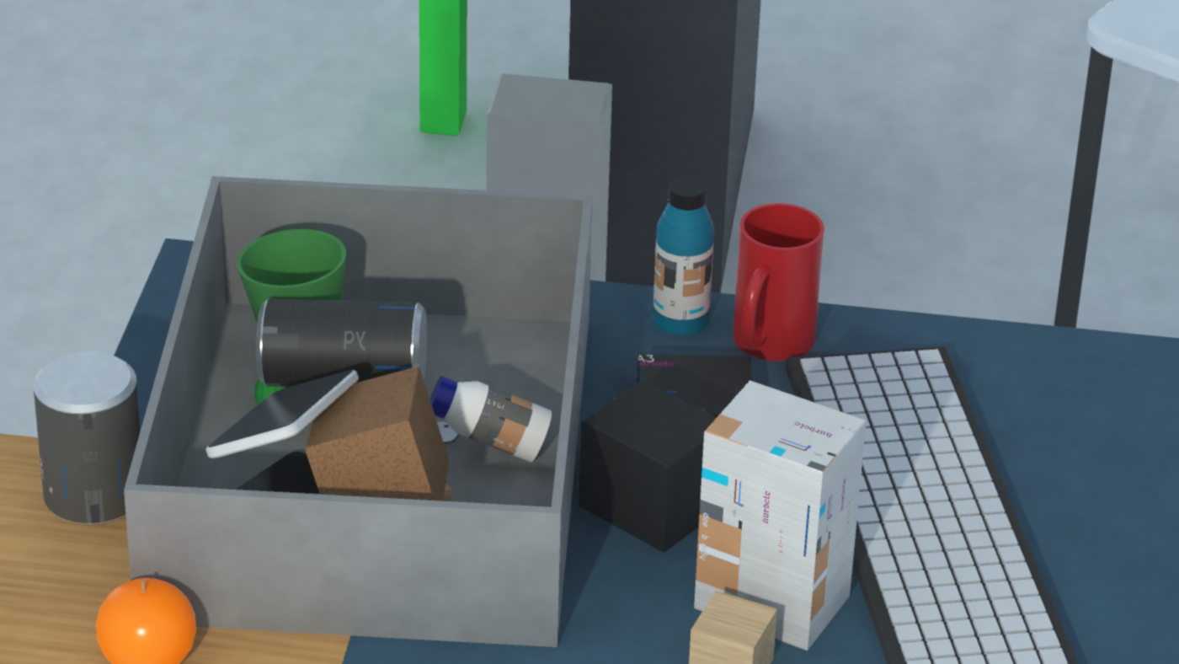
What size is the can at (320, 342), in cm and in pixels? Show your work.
Actual size ≈ 12.7 cm
Opposite edges: (256, 342), (426, 342)
Size in the image = 426 - 256 = 170 px
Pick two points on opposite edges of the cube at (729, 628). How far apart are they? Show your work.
Actual size ≈ 5.8 cm
Opposite edges: (693, 626), (775, 631)
Size in the image = sqrt((775 - 693)^2 + (631 - 626)^2) = 82 px
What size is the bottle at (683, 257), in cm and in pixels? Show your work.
Actual size ≈ 13.3 cm
Opposite edges: (680, 334), (688, 176)
Size in the image = sqrt((688 - 680)^2 + (334 - 176)^2) = 158 px
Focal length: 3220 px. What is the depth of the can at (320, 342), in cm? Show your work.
Distance from the camera = focal length * actual size / size in the image = 3220 * 12.7 / 170 = 240.6 cm
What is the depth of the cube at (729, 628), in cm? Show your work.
Distance from the camera = focal length * actual size / size in the image = 3220 * 5.8 / 82 = 227.8 cm
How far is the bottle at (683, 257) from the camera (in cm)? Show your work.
Distance from the camera = focal length * actual size / size in the image = 3220 * 13.3 / 158 = 271.1 cm
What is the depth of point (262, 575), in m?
2.246
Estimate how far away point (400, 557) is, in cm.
223.0
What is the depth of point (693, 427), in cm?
235.0
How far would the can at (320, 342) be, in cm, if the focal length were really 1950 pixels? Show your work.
Distance from the camera = focal length * actual size / size in the image = 1950 * 12.7 / 170 = 145.7 cm
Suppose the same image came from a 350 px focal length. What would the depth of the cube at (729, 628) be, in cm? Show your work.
Distance from the camera = focal length * actual size / size in the image = 350 * 5.8 / 82 = 24.8 cm
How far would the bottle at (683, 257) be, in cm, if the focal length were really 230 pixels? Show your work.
Distance from the camera = focal length * actual size / size in the image = 230 * 13.3 / 158 = 19.4 cm
